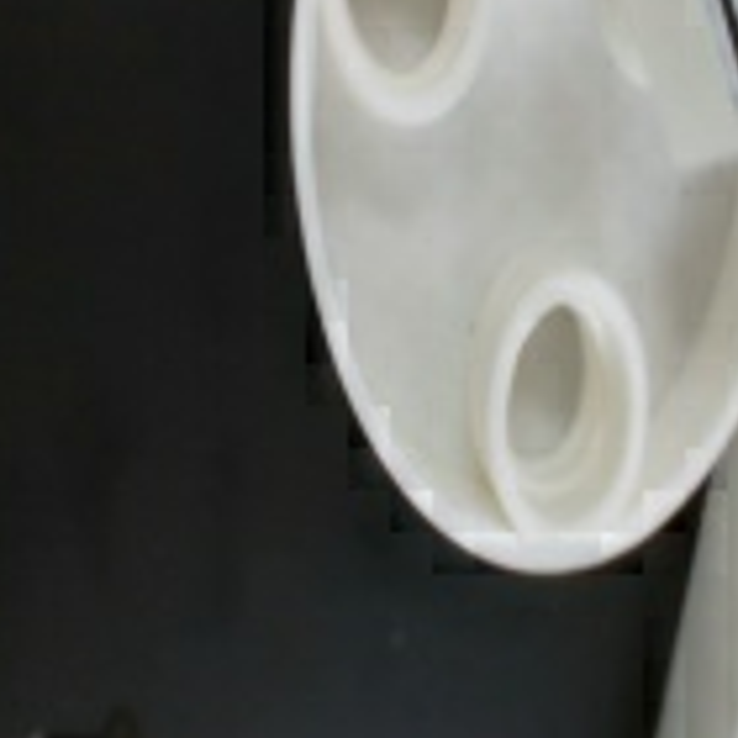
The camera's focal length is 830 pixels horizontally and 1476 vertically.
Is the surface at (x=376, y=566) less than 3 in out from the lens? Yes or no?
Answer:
No.
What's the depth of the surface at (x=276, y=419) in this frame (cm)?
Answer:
18.7 cm.
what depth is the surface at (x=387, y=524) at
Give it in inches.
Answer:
7.6 in.
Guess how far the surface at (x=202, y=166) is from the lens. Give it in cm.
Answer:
17.9 cm.
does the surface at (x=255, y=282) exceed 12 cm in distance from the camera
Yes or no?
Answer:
Yes.
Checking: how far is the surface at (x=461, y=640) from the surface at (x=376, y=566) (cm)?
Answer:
2.3 cm.
